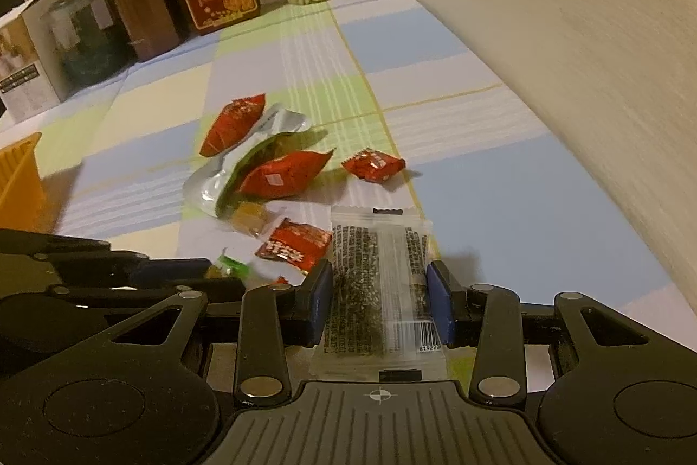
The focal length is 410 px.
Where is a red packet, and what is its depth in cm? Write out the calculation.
Pixel: (297, 243)
Edge pixels: (287, 262), (301, 223)
Size in the image = sqrt((301 - 287)**2 + (262 - 223)**2) = 41 px
Actual size ~ 2.6 cm
Distance = focal length * actual size / size in the image = 410 * 2.6 / 41 = 26.0 cm
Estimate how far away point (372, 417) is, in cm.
5.1
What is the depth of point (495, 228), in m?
0.244
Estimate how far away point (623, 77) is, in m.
0.205
